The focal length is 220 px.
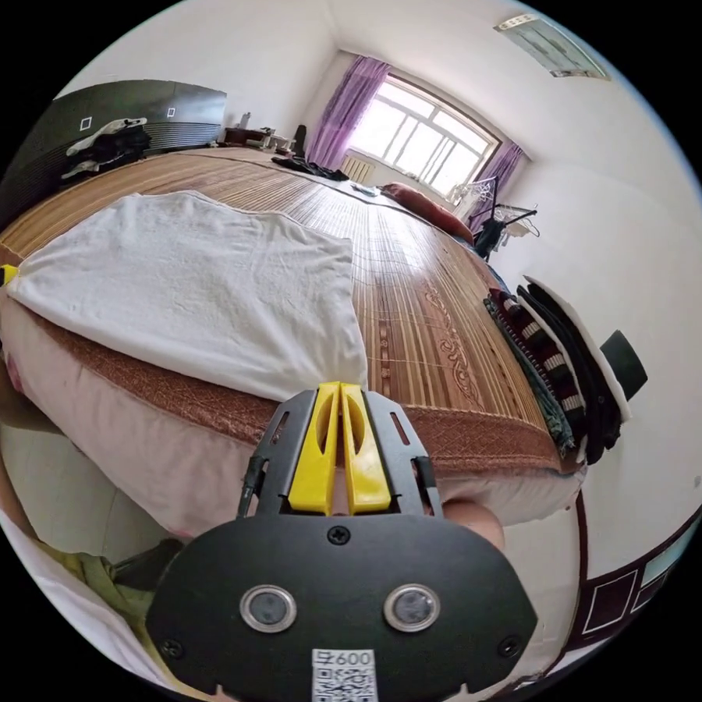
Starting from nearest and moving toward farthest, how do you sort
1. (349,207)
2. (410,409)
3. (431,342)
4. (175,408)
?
(175,408) < (410,409) < (431,342) < (349,207)

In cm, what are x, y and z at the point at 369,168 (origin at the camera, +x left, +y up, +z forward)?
(-36.7, 326.2, 315.5)

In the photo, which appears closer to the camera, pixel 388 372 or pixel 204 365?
pixel 204 365

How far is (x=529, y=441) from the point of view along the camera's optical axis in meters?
0.241

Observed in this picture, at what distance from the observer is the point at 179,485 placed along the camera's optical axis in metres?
0.118

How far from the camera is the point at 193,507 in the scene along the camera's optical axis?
120mm

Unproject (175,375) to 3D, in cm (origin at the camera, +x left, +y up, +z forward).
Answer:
(14.9, -1.9, 14.9)

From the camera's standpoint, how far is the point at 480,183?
92.60 inches

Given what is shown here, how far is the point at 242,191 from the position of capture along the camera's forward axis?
47.3 centimetres

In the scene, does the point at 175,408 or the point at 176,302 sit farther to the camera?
the point at 176,302

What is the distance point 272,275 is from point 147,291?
0.165 m

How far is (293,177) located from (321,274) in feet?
2.744

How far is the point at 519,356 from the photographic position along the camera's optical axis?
46.6 centimetres

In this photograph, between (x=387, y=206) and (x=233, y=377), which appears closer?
(x=233, y=377)

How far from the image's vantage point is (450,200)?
3.256 meters

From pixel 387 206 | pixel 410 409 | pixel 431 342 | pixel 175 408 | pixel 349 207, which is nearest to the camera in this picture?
pixel 175 408

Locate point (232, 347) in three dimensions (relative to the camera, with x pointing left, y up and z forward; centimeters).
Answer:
(11.0, 0.4, 18.8)

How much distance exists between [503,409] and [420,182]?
14.893ft

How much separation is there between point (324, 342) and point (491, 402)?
9.39 inches

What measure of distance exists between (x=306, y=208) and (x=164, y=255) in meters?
0.441

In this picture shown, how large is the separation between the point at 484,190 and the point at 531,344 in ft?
10.656

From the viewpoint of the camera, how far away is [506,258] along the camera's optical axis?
9.036 feet

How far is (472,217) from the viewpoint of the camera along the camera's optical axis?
110.93 inches
